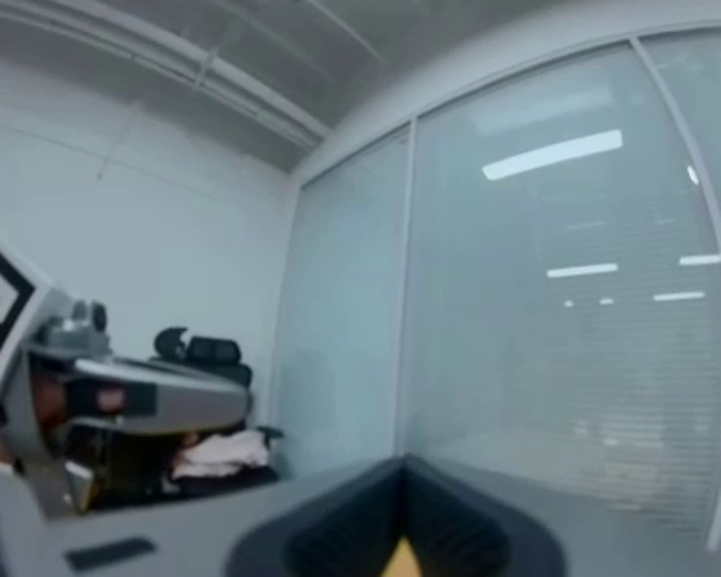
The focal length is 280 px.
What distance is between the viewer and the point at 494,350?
0.815 m

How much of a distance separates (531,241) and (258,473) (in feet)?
5.475

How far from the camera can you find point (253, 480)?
1232 millimetres

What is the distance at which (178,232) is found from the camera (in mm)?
1762

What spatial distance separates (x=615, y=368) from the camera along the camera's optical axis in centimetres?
53.4

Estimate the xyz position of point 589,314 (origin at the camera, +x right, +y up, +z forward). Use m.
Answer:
(0.626, -0.057, 0.624)

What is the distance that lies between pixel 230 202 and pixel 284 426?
5.319 feet

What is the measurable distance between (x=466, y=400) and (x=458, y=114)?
126.1cm

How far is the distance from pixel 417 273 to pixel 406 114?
97.9 centimetres

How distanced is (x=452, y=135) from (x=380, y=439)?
1.389 m

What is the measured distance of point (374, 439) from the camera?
1088 millimetres

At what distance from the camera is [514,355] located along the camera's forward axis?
0.759 m

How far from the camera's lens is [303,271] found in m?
1.839

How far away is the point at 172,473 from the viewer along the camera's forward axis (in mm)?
1111

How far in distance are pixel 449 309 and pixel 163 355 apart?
4.679ft

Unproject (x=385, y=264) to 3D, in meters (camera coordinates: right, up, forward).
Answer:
(0.114, 0.113, 1.294)

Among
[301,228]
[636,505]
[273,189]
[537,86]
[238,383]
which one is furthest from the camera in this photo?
[273,189]

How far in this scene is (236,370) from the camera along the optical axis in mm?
1752

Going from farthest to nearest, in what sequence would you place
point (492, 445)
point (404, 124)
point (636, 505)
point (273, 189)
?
point (273, 189), point (404, 124), point (492, 445), point (636, 505)

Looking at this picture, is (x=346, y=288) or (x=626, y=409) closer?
(x=626, y=409)

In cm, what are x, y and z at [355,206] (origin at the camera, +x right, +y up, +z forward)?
(-3.1, 46.6, 159.1)

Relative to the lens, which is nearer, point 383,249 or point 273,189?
point 383,249

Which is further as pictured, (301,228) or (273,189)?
(273,189)
